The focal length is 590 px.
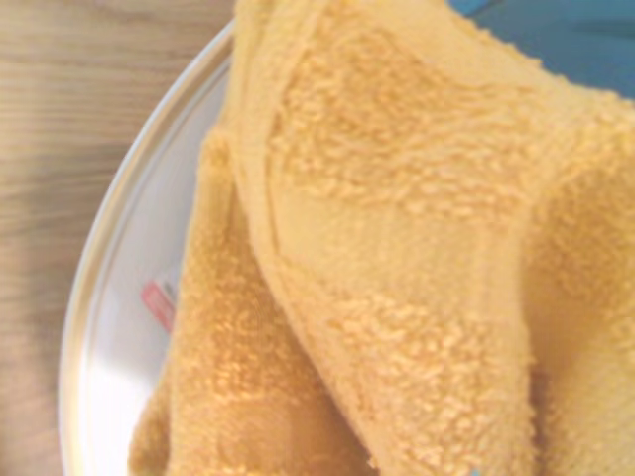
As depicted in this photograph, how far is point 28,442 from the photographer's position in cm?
16.8

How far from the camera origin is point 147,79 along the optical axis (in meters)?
0.158

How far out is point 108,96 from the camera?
156mm

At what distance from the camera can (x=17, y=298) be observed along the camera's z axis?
0.159 meters

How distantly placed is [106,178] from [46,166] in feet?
0.049

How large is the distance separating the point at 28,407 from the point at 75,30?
10.2 cm

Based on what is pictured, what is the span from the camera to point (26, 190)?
0.155 meters

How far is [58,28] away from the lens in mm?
150

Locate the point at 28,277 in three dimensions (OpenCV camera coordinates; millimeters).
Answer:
(-79, 9, 159)

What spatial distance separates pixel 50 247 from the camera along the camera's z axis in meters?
0.159

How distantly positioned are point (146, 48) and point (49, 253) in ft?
0.197

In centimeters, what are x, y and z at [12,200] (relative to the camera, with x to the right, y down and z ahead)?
(-8.1, -1.0, 15.4)

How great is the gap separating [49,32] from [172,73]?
31 mm

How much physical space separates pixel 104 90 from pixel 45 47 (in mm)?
17

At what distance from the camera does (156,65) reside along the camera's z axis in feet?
0.517

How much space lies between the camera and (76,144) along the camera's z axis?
15.6cm

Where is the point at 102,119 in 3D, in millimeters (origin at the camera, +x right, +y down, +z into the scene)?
(-58, -32, 157)
